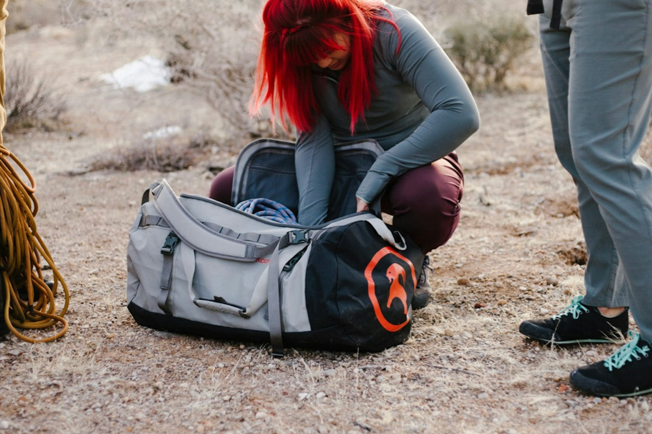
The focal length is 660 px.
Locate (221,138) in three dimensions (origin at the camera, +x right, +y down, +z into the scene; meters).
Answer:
(-0.87, -0.65, 5.45)

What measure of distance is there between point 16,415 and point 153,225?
0.68 metres

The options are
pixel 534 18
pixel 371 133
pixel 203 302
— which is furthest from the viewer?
pixel 534 18

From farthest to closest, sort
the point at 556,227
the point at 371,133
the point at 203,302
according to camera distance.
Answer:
the point at 556,227 > the point at 371,133 > the point at 203,302

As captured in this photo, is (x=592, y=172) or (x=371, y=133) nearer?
(x=592, y=172)

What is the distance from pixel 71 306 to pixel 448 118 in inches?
61.0

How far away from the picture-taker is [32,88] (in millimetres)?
6653

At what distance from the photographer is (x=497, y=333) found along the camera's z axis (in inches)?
84.4

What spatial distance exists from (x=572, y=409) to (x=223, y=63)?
4.10m

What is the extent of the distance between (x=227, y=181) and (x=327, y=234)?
0.71 m

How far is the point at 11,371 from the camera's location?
1.98 metres

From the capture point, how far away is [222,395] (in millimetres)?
1822

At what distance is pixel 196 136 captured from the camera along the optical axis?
537cm

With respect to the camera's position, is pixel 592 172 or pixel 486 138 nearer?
pixel 592 172

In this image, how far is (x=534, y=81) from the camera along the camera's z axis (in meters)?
7.06

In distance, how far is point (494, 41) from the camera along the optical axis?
6.65 m

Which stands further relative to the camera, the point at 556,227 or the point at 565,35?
the point at 556,227

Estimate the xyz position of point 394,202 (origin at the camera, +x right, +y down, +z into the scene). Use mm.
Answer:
(222, -46, 2131)

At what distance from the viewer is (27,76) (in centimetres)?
630

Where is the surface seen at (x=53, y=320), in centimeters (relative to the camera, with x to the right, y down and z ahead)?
(-96, 36, 232)

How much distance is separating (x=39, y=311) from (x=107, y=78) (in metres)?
5.20

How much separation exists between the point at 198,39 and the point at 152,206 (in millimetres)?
3325

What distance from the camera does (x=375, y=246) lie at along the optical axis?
76.1 inches
